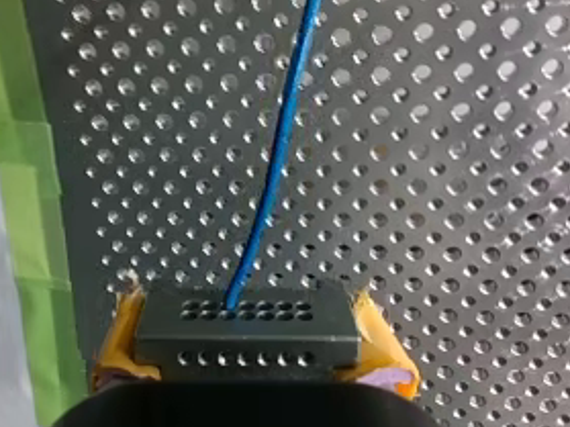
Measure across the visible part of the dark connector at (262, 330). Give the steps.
Actual span ≈ 4.1 cm
Endpoints: (137, 330), (356, 330)
Apparent span = 356 - 137 = 219 px
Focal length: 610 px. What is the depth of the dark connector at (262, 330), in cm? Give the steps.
Distance = focal length * actual span / apparent span = 610 * 4.1 / 219 = 11.4 cm
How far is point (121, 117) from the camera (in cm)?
35.5
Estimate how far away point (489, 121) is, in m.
0.313
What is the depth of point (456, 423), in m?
0.390
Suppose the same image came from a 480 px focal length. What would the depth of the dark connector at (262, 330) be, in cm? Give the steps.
Distance = focal length * actual span / apparent span = 480 * 4.1 / 219 = 9.0 cm
